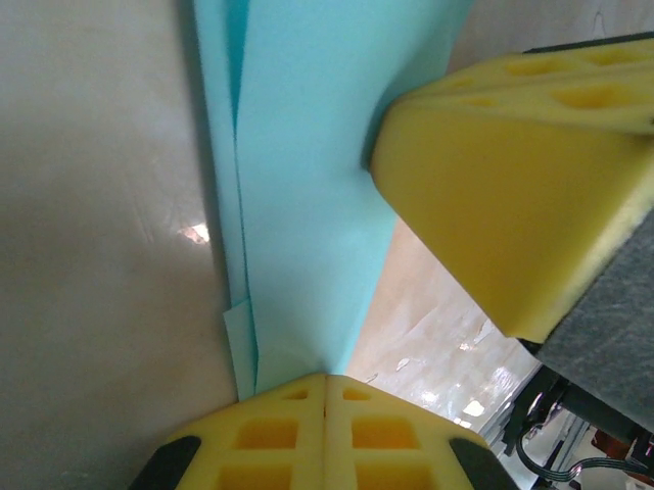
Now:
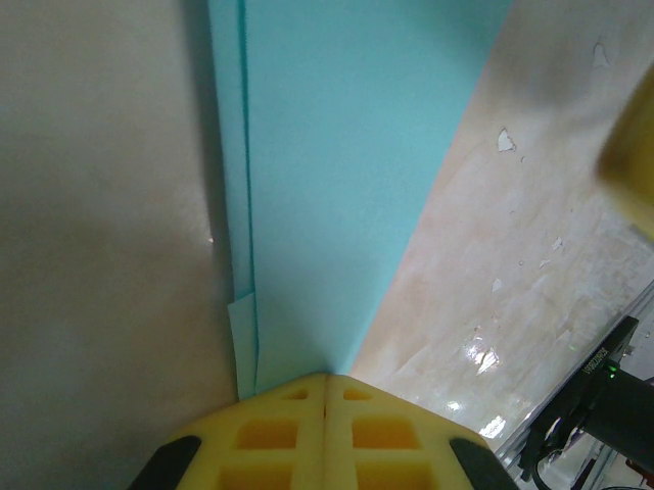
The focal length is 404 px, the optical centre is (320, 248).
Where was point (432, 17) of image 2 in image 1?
out of view
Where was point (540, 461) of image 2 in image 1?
[523, 436]
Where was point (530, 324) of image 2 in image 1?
hidden
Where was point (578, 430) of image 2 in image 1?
[557, 406]
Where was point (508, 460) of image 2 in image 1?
[493, 436]
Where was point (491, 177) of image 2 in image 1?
hidden
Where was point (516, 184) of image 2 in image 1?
hidden
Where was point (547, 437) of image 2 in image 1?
[529, 412]
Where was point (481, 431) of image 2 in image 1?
[474, 403]
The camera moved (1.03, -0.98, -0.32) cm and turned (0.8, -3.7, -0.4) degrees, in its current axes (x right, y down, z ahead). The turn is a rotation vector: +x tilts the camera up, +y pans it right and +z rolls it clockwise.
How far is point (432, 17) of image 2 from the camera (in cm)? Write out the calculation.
In image 1: out of view, so can't triangulate
Depth by eye: about 7.1 cm
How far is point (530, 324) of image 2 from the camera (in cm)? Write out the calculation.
In image 1: hidden, so can't triangulate
Depth by eye: about 18.7 cm
